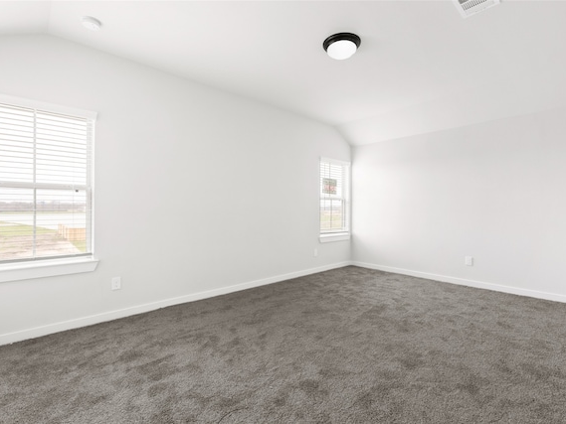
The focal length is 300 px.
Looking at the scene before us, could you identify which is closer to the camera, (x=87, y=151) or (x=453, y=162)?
(x=87, y=151)

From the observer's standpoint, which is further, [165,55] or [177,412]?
[165,55]

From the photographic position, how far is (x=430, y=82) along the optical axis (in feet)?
11.3

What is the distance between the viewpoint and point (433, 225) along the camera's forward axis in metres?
4.59

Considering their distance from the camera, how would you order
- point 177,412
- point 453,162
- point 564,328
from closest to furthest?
point 177,412, point 564,328, point 453,162

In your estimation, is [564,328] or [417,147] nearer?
[564,328]

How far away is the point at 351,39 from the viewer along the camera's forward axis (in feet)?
8.32

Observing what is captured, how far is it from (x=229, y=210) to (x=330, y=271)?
7.29 ft

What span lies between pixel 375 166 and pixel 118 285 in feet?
14.2

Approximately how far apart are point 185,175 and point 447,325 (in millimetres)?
3195

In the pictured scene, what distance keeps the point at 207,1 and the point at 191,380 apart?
2.67 metres

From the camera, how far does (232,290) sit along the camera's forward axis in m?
3.96

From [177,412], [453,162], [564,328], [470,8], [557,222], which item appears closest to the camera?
[177,412]

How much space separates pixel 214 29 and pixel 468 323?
3579 mm

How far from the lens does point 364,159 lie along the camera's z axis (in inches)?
217

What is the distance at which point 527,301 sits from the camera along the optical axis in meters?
3.50

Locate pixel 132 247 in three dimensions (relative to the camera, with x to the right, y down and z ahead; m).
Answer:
(-1.56, 0.37, 3.16)

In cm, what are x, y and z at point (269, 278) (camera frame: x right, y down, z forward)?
(-20, 98, 438)

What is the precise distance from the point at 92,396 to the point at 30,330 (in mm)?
1283

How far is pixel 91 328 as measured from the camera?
9.28 ft

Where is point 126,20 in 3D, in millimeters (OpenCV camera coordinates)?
(-1264, -1559, 2469)

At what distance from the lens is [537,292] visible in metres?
3.64

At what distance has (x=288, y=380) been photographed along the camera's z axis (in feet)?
6.43
